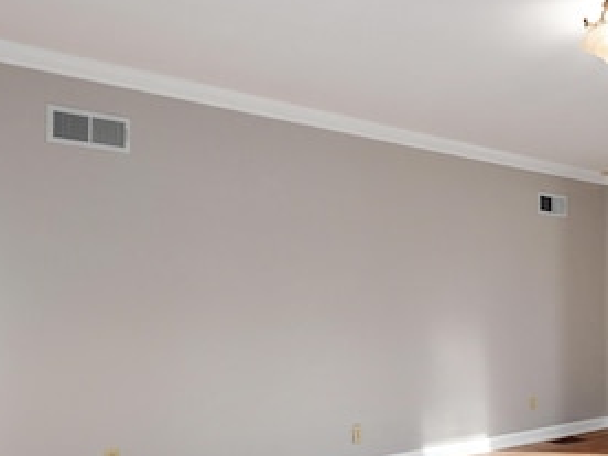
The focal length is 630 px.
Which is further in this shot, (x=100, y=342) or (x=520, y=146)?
(x=520, y=146)

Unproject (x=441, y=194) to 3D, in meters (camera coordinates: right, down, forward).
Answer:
(1.18, -0.27, 5.30)

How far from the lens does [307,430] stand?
174 inches

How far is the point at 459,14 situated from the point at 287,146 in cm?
180

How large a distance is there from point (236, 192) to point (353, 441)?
2016 mm

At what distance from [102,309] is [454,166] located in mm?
3088

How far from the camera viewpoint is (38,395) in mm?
3665

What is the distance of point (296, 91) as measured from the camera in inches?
169

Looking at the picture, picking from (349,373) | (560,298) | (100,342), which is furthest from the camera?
(560,298)

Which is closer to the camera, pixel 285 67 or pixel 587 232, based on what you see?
pixel 285 67

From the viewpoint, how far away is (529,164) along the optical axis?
5835 millimetres

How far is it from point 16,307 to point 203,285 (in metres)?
1.05

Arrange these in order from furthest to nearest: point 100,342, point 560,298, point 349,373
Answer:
point 560,298
point 349,373
point 100,342

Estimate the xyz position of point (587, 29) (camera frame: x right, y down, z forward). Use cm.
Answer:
(143, -98, 313)

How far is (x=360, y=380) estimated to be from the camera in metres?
4.69

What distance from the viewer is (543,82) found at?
3926 millimetres

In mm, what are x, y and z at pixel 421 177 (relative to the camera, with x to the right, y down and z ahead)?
(995, -406, 5221)

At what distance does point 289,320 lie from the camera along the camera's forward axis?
14.6 ft

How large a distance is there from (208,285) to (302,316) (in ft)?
2.38

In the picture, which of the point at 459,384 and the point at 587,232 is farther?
the point at 587,232

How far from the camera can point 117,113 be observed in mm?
4103

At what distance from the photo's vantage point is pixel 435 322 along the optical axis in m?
5.11

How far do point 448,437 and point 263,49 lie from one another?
3374 mm
